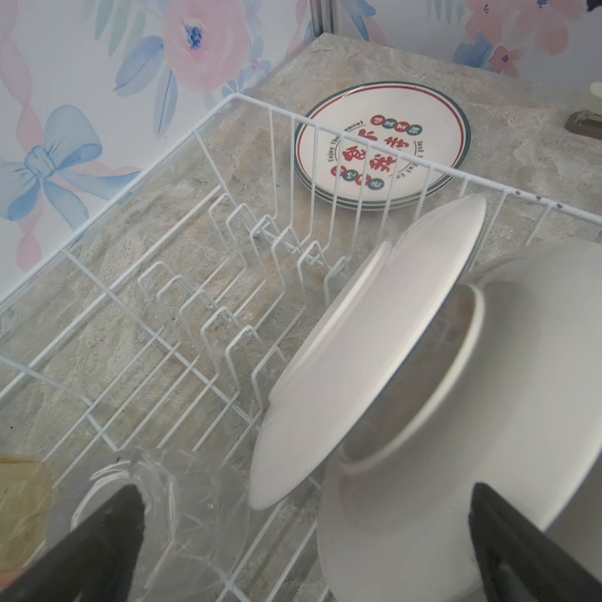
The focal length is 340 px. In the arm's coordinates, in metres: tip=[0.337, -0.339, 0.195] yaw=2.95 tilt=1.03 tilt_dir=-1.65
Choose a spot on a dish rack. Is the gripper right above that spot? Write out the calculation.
Dish rack: at (139, 345)
Spot straight below the gripper: (345, 522)
Offset right in the image ≈ -0.197 m
Offset up in the image ≈ 0.143 m
Image right, in the arm's axes = (cos(yaw), sin(yaw)) = (cos(2.95), sin(2.95)) = (-0.982, 0.190)
Image up, in the arm's axes = (-sin(yaw), cos(yaw)) = (-0.190, -0.982)
Move = offset right * image right + offset up * image up = -0.197 * (-0.982, 0.190) + 0.143 * (-0.190, -0.982) = (0.166, -0.178) m
Target = tip + move = (0.337, -0.339) + (0.166, -0.178) = (0.503, -0.517) m
Length of the move = sqrt(0.166^2 + (-0.178)^2) = 0.243 m
Lined up (within 0.02 m)? 0.243 >= 0.02, so no
